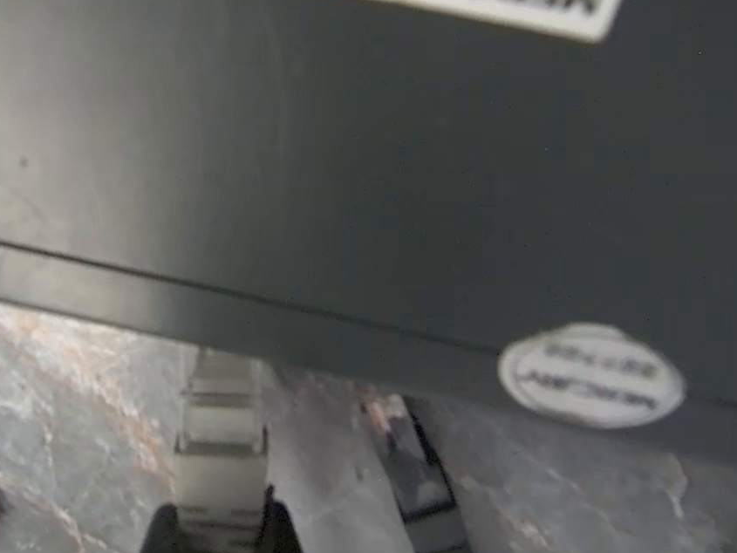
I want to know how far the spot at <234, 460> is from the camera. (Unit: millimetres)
82 millimetres
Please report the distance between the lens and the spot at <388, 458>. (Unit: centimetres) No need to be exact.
10 centimetres
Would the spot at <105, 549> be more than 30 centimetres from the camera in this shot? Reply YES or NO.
NO
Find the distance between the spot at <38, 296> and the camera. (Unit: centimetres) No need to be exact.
6 centimetres
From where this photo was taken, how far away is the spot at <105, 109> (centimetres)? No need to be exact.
6 centimetres
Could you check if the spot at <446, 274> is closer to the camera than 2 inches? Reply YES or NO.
NO
